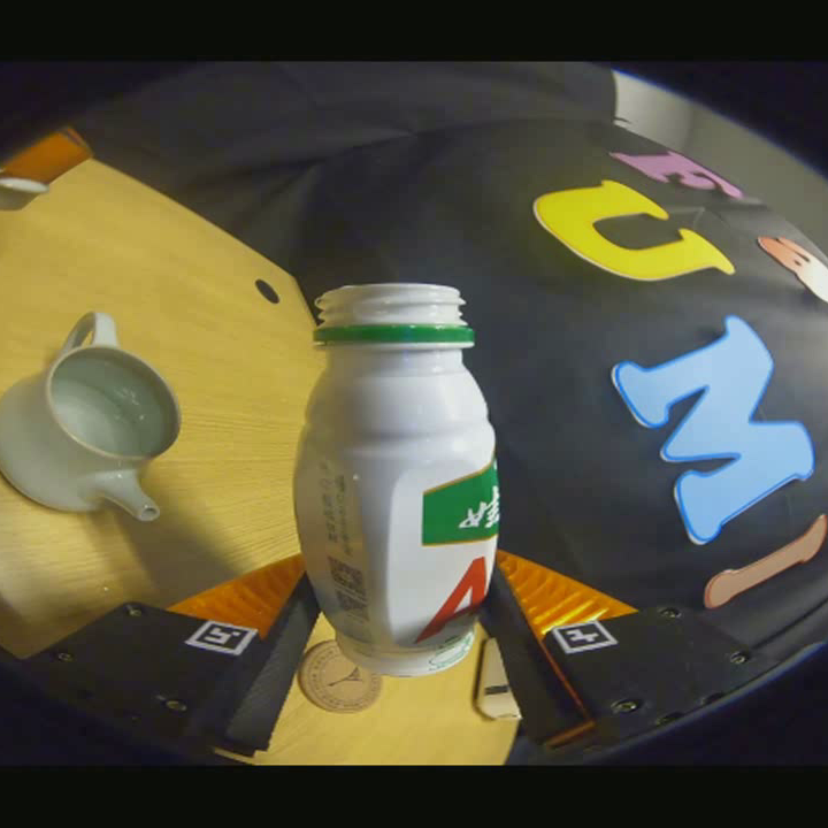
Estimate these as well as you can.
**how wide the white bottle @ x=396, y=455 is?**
51mm

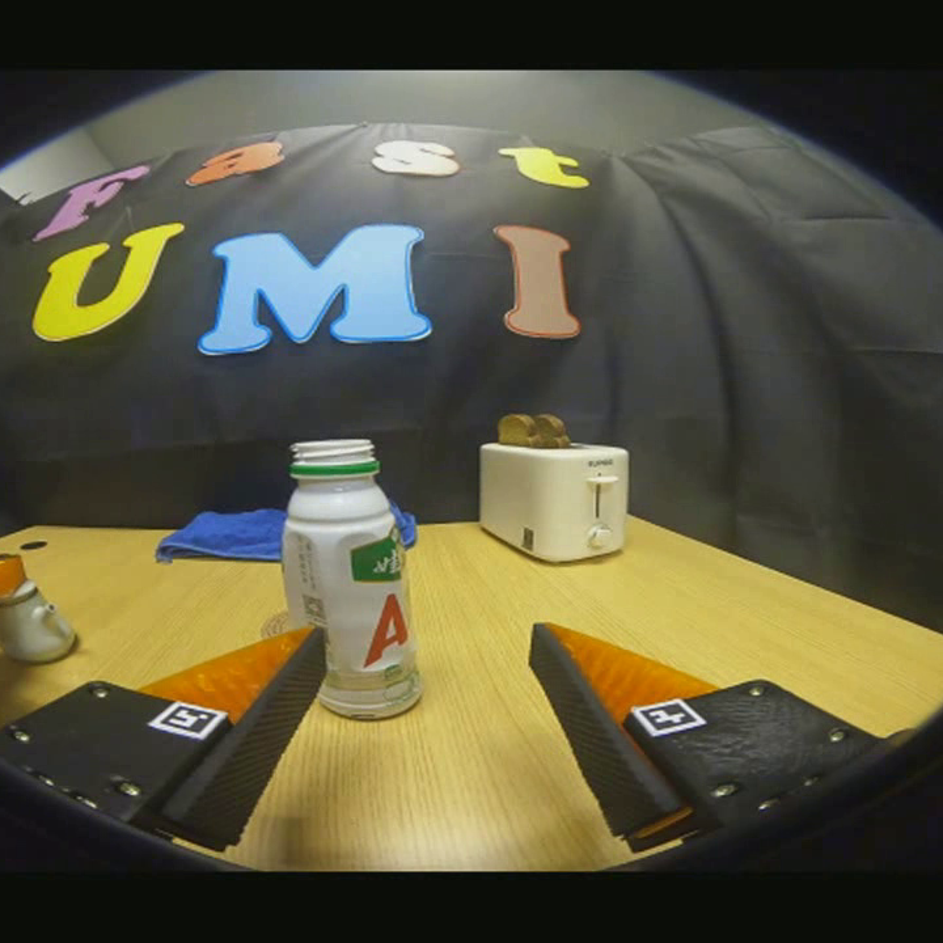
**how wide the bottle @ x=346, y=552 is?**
51mm

